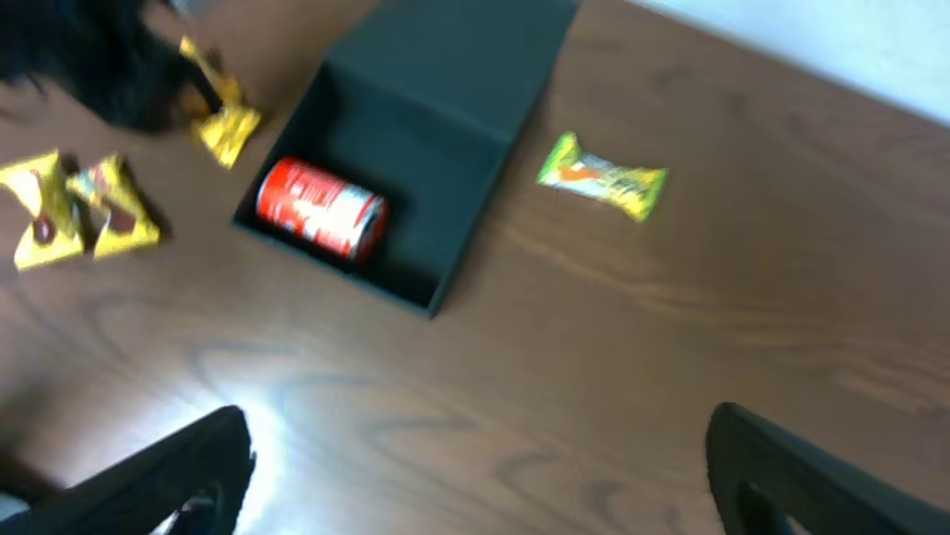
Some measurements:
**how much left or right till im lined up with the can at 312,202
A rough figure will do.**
Left by 15 centimeters.

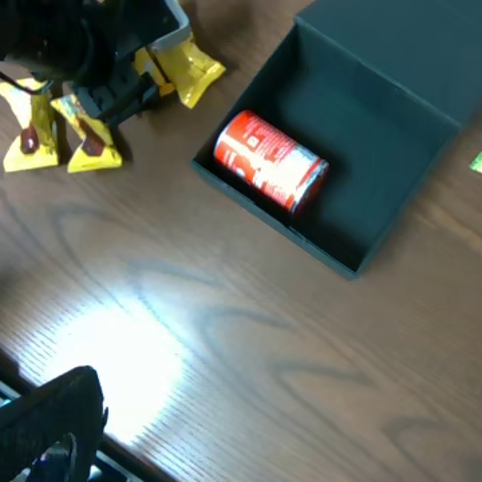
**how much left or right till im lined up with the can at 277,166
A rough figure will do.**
Left by 3 centimeters.

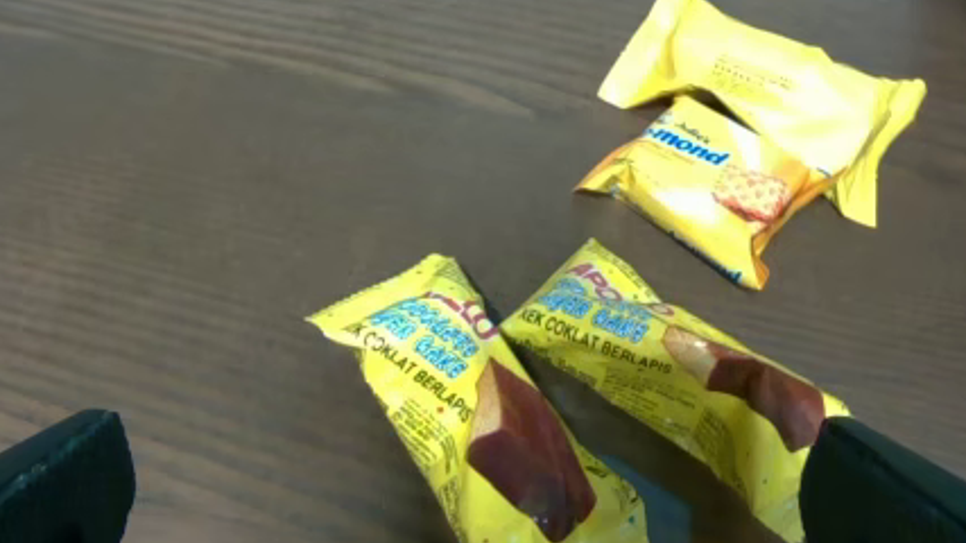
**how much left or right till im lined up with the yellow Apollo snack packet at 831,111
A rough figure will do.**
Right by 14 centimeters.

